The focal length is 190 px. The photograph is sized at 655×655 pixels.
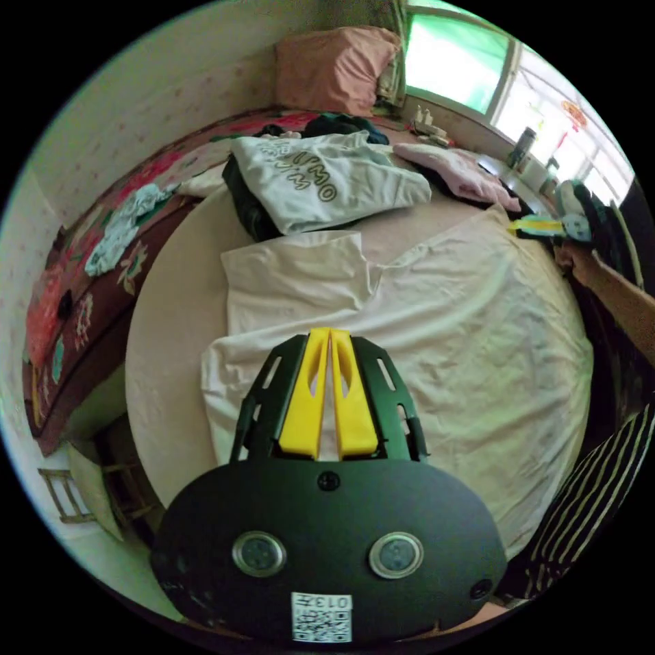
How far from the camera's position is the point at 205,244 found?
23.8 centimetres

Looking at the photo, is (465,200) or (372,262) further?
(465,200)

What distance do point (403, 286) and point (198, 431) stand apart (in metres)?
0.283

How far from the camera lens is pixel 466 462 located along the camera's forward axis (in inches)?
5.76

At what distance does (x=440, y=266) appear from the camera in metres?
0.234

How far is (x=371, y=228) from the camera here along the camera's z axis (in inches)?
9.86

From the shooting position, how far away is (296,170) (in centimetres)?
19.6

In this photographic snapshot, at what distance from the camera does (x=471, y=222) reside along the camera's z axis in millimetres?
282

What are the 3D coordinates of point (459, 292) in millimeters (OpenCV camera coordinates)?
(177, -48, 220)

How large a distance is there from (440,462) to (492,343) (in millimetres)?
162

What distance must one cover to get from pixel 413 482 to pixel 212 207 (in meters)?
0.419

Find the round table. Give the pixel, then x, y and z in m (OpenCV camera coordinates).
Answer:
(170, 320), at (-0.200, -0.010, 0.196)

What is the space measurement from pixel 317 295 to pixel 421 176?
28.0cm

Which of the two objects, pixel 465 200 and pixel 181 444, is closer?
pixel 181 444

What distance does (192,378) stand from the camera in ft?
0.571

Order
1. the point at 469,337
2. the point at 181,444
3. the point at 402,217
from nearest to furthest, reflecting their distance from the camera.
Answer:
the point at 181,444, the point at 469,337, the point at 402,217

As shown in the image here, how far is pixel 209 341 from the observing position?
0.189m

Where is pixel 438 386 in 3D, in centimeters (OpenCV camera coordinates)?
(11.8, 6.2, 17.8)
